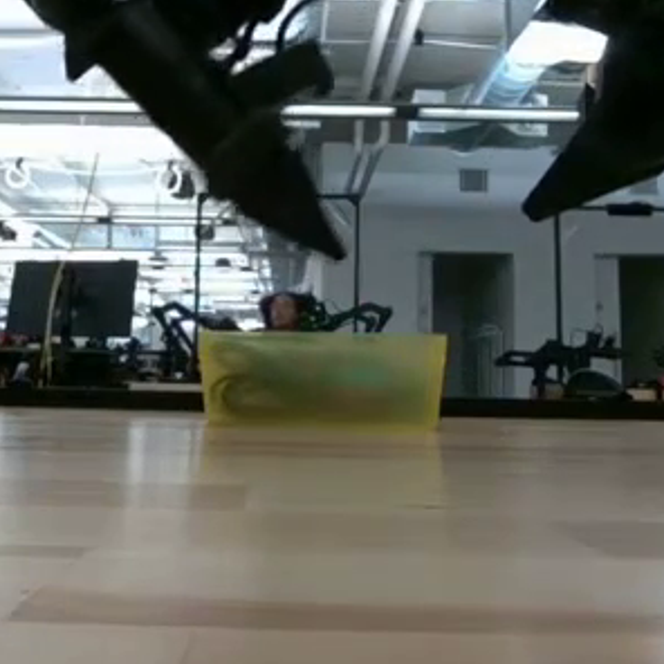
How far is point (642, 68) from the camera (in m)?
0.312
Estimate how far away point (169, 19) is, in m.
0.463
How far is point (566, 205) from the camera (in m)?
0.370
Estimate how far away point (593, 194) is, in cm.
36.9
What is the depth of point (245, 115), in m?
0.396
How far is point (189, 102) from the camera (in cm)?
45.5
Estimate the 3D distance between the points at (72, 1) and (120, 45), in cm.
4.0
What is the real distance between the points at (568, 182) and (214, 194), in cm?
18.0
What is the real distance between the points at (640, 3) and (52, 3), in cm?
33.7
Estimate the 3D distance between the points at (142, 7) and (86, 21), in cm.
5.2
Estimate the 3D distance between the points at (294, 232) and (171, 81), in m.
0.120
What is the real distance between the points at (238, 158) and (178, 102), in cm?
8.7
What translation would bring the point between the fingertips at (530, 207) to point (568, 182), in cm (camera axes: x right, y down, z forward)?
1.1, -0.9, -2.1
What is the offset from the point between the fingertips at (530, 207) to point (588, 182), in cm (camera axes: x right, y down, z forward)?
1.9, -0.8, -2.5
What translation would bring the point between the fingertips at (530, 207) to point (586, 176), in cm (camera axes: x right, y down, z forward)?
1.8, -1.1, -2.5
